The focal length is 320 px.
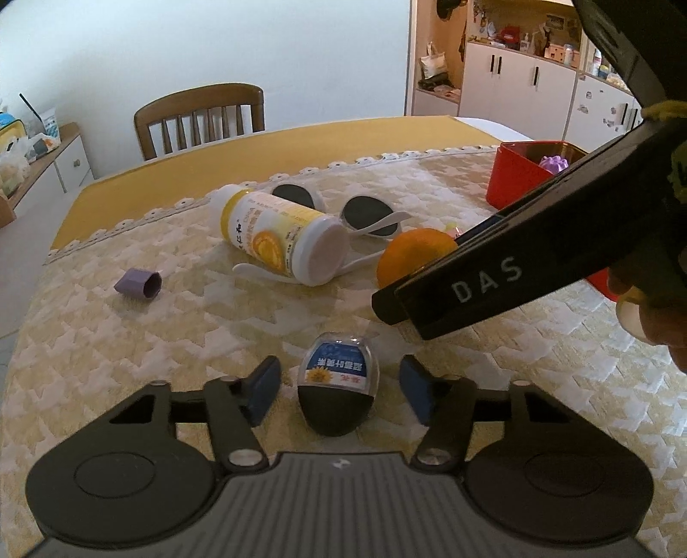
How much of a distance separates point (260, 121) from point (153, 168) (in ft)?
1.902

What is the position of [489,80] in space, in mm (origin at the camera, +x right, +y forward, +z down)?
(1110, 1841, -1528)

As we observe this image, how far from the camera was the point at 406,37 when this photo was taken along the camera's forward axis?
3.298 feet

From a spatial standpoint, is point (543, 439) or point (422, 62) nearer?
point (543, 439)

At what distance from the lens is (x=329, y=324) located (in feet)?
0.614

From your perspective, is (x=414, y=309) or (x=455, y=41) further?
(x=455, y=41)

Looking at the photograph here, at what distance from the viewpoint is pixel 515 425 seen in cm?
6.4

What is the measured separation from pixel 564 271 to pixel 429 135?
450mm

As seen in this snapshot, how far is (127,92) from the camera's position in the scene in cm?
71.8

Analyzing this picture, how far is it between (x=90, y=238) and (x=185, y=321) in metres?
0.190

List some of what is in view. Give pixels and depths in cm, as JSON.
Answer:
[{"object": "blue label", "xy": [339, 359], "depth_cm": 14.9}]

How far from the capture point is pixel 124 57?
2.090 ft

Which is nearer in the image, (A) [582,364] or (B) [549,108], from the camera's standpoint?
(A) [582,364]

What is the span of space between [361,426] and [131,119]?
112.6 centimetres

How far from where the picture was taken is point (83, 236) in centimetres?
26.1

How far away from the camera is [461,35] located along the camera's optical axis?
2.056 m

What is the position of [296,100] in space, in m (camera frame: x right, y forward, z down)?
(-0.160, 1.026, -0.675)

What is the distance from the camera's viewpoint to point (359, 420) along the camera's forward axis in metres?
0.137
